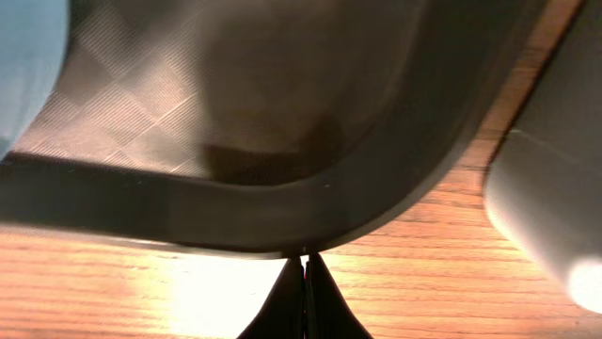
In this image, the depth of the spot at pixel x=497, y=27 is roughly 0.07 metres.
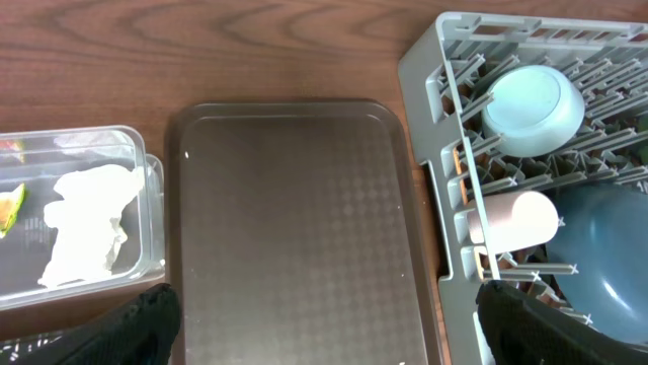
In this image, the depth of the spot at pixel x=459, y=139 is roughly 0.37 metres.
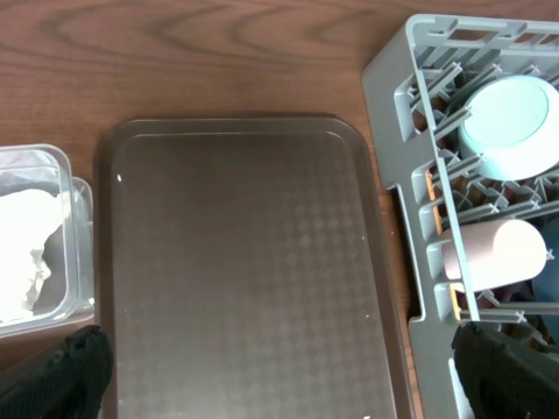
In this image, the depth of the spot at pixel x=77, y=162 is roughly 0.38 metres.
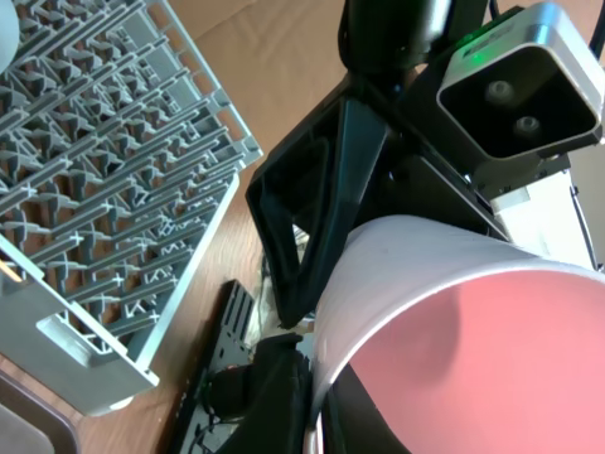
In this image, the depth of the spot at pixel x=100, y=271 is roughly 0.47 metres.
